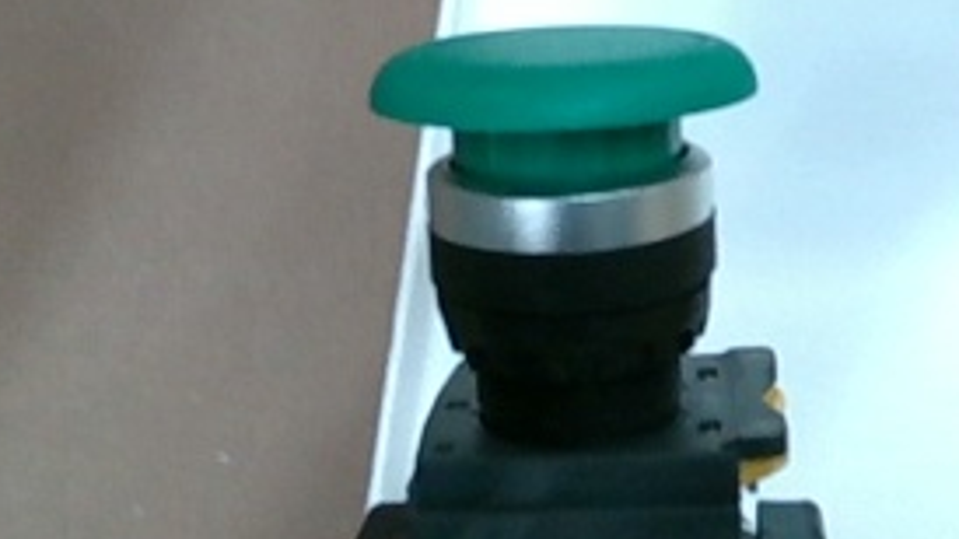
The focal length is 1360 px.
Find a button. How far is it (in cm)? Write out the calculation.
Position in the image: (565, 85)
Edges: (376, 110), (712, 110)
Span in pixels = 712 - 376 = 336 px
Physical span ≈ 3.3 cm
Depth = focal length · physical span / span in pixels = 1360 · 3.3 / 336 = 13.4 cm
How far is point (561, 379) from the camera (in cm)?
13.2
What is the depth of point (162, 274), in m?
0.300
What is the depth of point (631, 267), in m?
0.129
